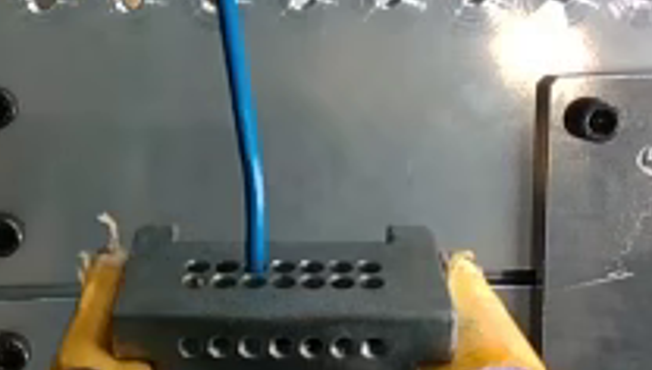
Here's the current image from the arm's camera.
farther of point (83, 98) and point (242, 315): Point (83, 98).
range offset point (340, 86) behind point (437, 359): 107 mm.
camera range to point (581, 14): 225 mm.
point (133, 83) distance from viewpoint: 217 mm.
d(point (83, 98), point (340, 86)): 60 mm.
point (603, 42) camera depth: 227 mm.
